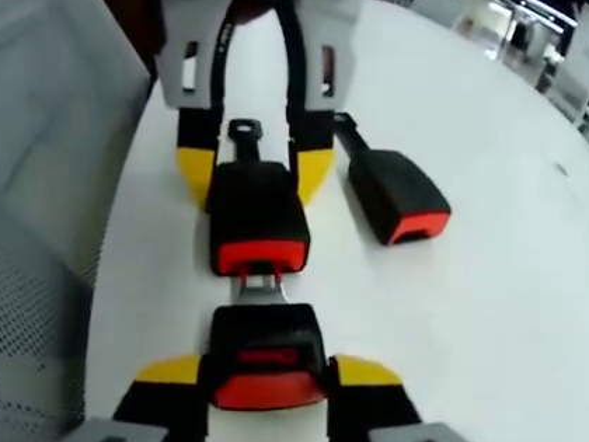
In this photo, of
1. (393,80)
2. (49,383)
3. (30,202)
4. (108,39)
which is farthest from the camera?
(393,80)

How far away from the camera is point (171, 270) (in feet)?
0.506

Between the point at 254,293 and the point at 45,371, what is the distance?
0.123 metres

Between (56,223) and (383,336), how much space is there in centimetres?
21.3

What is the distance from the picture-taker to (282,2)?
0.115 meters

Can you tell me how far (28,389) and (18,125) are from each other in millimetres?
160

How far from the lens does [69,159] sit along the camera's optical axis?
17.4 cm

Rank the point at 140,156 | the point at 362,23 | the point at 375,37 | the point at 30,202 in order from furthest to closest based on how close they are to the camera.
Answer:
the point at 362,23 > the point at 375,37 > the point at 140,156 > the point at 30,202

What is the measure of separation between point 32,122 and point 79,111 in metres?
0.062

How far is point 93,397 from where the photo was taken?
0.100 m

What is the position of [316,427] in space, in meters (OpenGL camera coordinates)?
(0.013, -0.095, -0.114)

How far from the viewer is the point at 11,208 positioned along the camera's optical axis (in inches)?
4.38

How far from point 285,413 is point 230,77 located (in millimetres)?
332

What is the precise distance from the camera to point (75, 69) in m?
0.185

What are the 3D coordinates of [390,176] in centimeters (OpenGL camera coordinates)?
(6.5, 3.0, -19.1)

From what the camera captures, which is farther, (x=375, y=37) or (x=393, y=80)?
(x=375, y=37)

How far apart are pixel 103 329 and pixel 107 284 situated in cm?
2.8

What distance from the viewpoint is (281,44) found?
42.3 centimetres

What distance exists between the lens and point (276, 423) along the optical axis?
0.371 ft

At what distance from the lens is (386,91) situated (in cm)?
35.2

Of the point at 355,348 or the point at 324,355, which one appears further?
the point at 355,348

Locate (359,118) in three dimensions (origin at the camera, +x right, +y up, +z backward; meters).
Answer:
(0.069, 0.105, -0.289)

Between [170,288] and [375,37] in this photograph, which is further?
[375,37]
